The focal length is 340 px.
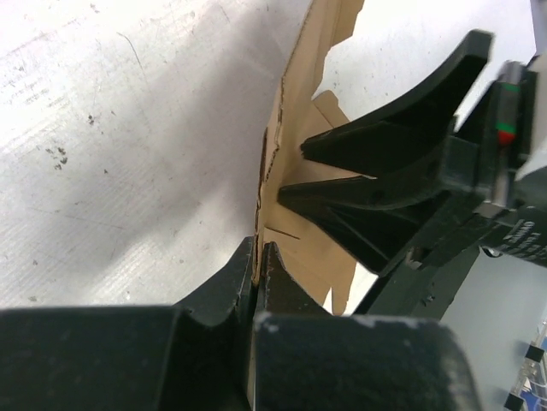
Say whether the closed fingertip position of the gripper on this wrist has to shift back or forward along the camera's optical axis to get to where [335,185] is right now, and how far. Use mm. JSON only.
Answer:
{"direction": "forward", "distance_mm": 35}

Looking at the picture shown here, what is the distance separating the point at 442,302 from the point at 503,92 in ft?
1.25

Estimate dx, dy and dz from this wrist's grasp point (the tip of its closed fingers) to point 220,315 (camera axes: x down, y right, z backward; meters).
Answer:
(0.005, -0.006, 0.080)

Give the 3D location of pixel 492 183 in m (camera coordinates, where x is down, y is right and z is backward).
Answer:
(-0.009, 0.079, -0.119)

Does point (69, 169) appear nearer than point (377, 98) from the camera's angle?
Yes

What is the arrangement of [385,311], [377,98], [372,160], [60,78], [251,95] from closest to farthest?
[60,78], [372,160], [251,95], [377,98], [385,311]

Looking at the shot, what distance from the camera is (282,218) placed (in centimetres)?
23.6

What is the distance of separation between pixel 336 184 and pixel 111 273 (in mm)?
140

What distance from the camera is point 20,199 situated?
0.546ft

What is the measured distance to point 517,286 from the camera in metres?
0.62

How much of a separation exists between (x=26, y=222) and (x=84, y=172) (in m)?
0.04

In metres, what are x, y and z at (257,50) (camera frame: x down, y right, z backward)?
(-0.112, -0.010, -0.236)

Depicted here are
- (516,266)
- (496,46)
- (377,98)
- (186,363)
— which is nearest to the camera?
(186,363)

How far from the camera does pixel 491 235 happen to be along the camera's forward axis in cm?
15.5

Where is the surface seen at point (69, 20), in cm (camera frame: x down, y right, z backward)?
(-9.6, -10.3, -17.0)

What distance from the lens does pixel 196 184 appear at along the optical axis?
0.726 feet

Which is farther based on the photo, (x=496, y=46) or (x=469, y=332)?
(x=469, y=332)

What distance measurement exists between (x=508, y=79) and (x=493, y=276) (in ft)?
1.66

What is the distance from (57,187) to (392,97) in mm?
297

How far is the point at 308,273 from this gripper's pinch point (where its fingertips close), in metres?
0.12

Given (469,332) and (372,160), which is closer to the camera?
(372,160)

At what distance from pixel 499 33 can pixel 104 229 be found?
0.54 meters

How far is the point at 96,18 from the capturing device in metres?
0.18

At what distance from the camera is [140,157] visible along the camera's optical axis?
0.20 meters

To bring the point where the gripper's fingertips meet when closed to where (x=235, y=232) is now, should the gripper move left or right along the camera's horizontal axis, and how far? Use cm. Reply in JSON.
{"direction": "left", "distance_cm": 2.1}

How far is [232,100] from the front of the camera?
229 millimetres

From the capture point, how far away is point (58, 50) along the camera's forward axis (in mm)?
168
